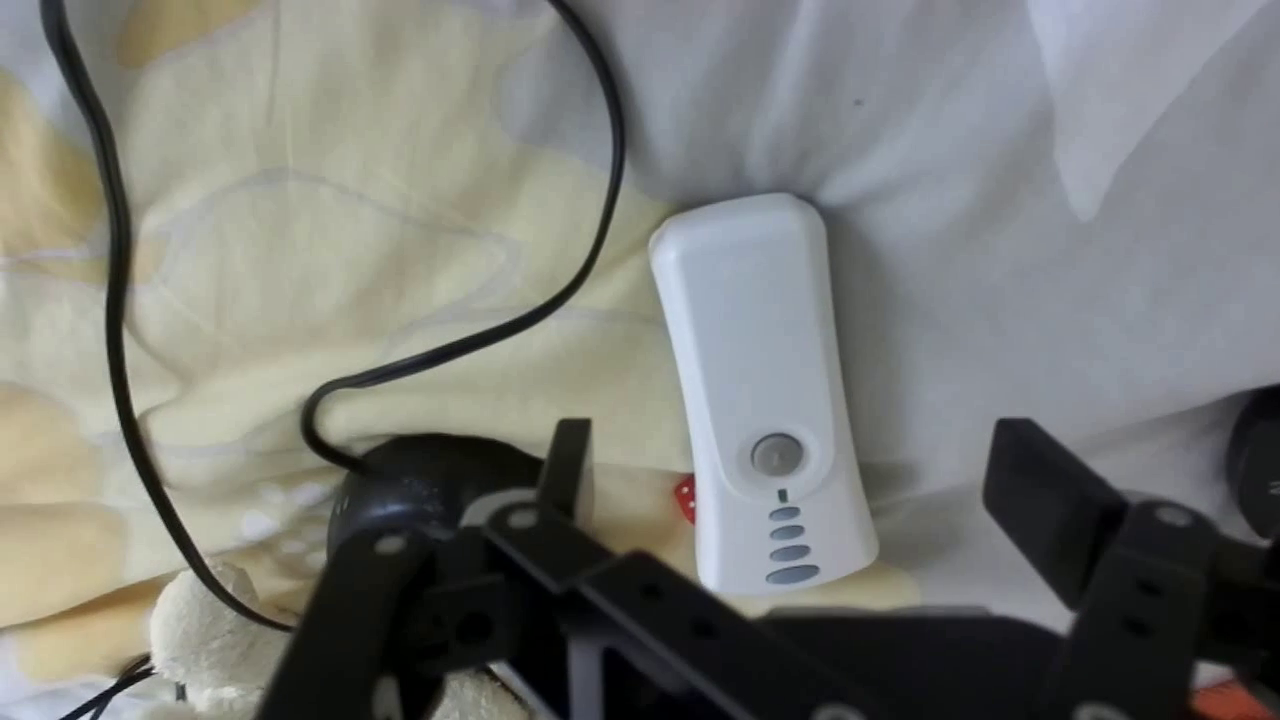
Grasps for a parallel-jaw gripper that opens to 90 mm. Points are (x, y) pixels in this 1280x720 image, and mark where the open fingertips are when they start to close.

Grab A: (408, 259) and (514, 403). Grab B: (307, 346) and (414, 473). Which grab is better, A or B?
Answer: A

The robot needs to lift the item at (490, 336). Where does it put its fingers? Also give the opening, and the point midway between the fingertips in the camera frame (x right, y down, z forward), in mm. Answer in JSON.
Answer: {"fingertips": [[455, 282], [527, 359]], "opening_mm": 31, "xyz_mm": [-46, -12, 220]}

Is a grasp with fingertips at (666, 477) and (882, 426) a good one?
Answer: Yes

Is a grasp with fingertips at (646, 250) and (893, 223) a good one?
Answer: No

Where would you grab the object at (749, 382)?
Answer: [[659, 427], [884, 393]]

